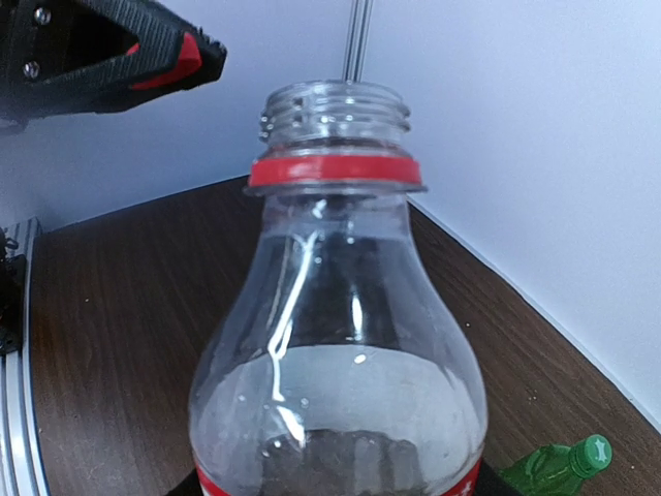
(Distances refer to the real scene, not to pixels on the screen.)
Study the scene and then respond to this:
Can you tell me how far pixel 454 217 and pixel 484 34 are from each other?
13.25 inches

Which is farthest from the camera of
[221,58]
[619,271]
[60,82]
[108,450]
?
[619,271]

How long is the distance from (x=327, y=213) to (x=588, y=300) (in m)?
0.557

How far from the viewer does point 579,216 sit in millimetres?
428

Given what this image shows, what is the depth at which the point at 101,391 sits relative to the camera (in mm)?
318

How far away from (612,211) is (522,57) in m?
0.263

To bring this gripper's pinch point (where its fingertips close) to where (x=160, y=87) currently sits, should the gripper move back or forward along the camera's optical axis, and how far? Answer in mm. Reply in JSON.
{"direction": "forward", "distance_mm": 32}

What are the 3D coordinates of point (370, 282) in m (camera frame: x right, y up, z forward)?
(0.006, -0.007, 0.062)

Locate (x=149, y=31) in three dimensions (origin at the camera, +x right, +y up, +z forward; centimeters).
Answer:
(-6.1, 7.0, 8.8)

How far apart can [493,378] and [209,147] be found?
0.644 metres

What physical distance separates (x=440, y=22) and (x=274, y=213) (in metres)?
0.630

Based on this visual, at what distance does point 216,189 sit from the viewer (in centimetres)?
64.4

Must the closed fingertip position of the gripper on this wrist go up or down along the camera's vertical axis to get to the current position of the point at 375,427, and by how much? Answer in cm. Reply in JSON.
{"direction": "up", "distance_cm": 2.3}

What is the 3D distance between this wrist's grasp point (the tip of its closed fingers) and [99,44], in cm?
16.9

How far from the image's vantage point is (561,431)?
342 millimetres

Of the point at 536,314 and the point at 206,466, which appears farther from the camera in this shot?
the point at 536,314

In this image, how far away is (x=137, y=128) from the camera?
54.1cm

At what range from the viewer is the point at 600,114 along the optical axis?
35.8 centimetres

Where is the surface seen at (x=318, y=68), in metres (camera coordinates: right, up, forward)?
(-0.037, 0.384, 0.696)

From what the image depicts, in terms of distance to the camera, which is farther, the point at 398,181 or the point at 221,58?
the point at 221,58

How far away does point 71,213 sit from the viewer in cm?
54.0

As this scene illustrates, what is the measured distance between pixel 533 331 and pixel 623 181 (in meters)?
0.259

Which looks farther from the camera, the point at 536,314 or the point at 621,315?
the point at 536,314

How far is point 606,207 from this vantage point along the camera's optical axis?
389mm

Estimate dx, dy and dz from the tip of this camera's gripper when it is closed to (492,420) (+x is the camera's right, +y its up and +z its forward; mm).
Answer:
(186, -154, 264)

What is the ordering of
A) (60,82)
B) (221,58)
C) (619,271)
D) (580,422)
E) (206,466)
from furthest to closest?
1. (619,271)
2. (580,422)
3. (221,58)
4. (60,82)
5. (206,466)

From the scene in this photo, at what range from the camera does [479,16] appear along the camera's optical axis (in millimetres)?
454
